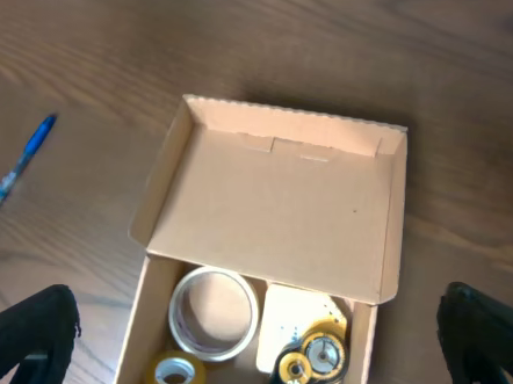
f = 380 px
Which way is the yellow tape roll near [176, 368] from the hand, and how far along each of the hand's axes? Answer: left by 0.072 m, down by 0.234 m and forward by 0.168 m
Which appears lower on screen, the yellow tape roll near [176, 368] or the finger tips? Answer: the yellow tape roll near [176, 368]
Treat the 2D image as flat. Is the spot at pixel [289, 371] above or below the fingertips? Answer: below
